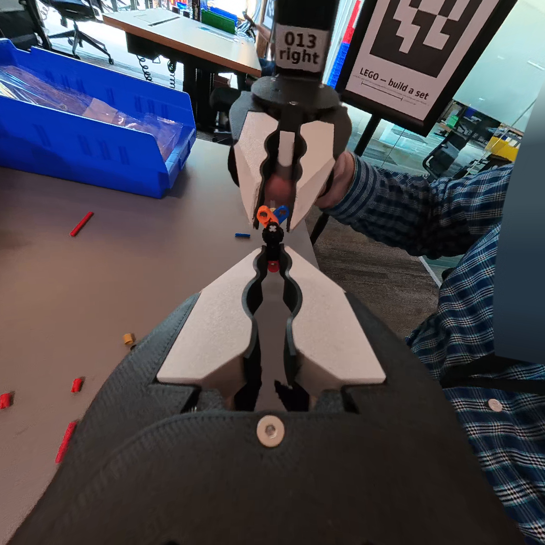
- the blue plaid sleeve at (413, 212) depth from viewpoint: 13.4 inches
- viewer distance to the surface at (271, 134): 6.3 inches
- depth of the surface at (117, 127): 11.0 inches
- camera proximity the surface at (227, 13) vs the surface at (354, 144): the surface at (227, 13)
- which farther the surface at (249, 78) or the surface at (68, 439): the surface at (249, 78)
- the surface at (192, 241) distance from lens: 13.0 inches
